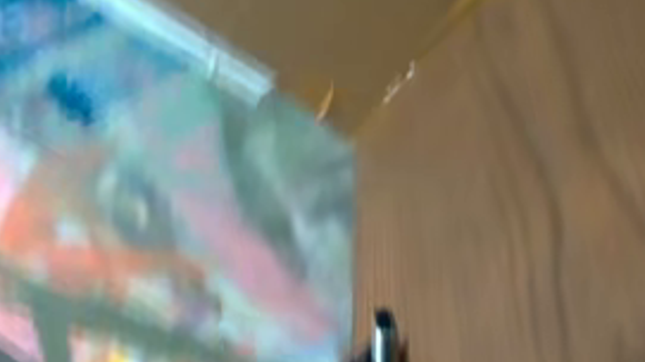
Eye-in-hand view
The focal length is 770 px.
How do the spot at pixel column 174, row 103 and the spot at pixel column 586, row 265 compare, which is closer to the camera?
A. the spot at pixel column 586, row 265 B. the spot at pixel column 174, row 103
A
The spot at pixel column 534, row 165 is how far from the camera?
A. 0.805 metres B. 0.521 metres
B
Along the viewing direction, how far away is the spot at pixel column 32, row 265?
A. 1.022 metres B. 0.128 metres C. 0.256 metres D. 0.511 metres
A
From where the camera stands, is the spot at pixel column 215, row 25 or the spot at pixel column 39, row 198 closer?
A. the spot at pixel column 39, row 198 B. the spot at pixel column 215, row 25
B
What's the camera's distance to the spot at pixel column 139, row 217?
A. 0.970 metres B. 0.526 metres
A
